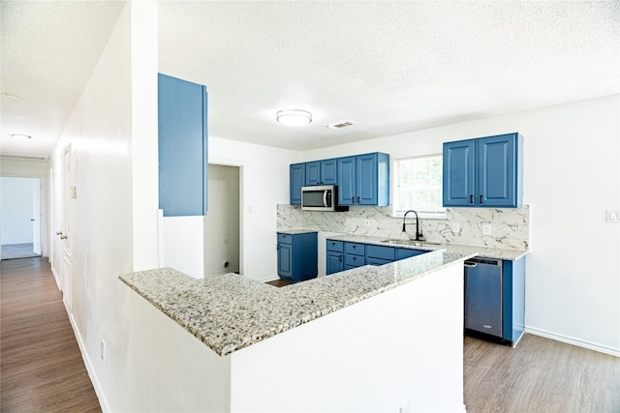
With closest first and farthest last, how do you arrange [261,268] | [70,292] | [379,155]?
1. [70,292]
2. [379,155]
3. [261,268]

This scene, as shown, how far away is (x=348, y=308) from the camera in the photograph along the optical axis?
43.9 inches

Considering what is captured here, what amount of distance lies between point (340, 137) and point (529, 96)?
2.44m

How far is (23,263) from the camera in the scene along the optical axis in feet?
21.7

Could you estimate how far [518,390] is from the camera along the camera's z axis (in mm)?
2264

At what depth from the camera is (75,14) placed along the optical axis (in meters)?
1.62

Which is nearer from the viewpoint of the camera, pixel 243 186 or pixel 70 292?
pixel 70 292

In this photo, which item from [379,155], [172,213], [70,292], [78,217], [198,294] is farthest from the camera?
[379,155]

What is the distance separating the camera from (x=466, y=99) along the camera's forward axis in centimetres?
291

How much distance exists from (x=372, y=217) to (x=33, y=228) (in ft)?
32.5

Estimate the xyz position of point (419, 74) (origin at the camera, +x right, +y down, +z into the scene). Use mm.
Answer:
(868, -1040, 2373)

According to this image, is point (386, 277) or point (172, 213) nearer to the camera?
point (386, 277)

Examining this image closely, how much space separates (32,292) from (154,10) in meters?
5.05

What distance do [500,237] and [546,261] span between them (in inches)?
18.8

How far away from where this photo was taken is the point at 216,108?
323cm

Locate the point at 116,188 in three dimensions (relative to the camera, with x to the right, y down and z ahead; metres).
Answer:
(-1.08, -0.10, 1.67)

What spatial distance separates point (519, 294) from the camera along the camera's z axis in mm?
3125

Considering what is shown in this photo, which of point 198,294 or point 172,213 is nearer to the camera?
point 198,294

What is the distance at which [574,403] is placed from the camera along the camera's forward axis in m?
2.11

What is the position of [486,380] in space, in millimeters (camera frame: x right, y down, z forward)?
(1402, 1383, 2383)

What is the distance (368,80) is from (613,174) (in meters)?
2.48

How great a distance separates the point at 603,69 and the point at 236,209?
5403 millimetres

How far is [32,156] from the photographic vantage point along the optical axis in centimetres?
652
